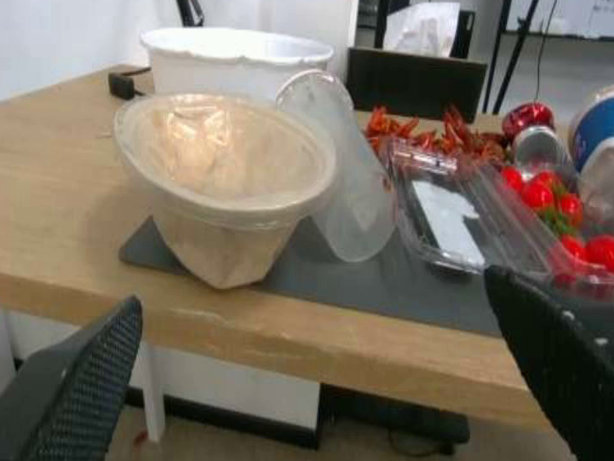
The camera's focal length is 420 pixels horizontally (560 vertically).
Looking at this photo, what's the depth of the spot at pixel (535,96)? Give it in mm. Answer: 2679 mm
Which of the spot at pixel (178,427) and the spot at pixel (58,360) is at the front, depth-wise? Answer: the spot at pixel (58,360)
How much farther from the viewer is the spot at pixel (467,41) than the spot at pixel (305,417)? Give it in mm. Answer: 1362 mm
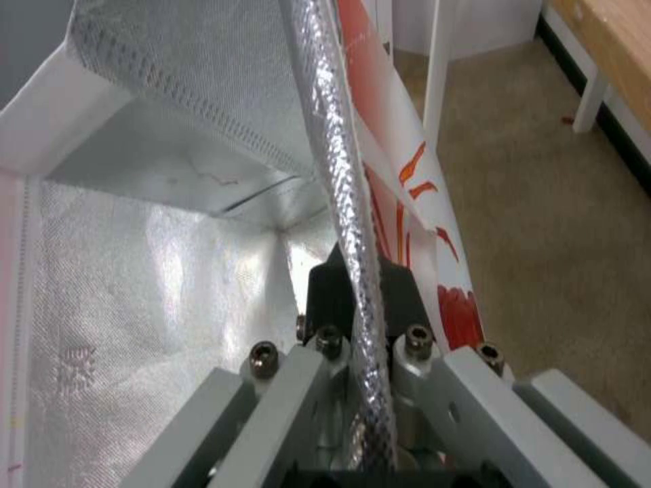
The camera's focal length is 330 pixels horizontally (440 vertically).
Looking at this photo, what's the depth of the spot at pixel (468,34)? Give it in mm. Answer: 1322 mm
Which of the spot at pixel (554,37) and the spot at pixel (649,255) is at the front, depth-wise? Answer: the spot at pixel (649,255)
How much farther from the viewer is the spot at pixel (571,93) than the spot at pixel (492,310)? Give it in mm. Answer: 284 mm
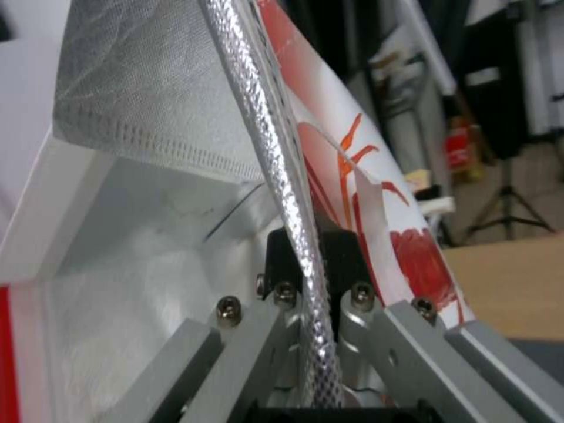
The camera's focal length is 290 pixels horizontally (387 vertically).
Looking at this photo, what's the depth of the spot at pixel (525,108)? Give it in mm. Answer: 2028 mm
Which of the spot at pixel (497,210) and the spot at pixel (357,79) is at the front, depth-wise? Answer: the spot at pixel (357,79)
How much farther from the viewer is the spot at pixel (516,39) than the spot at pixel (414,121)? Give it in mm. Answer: 282 mm
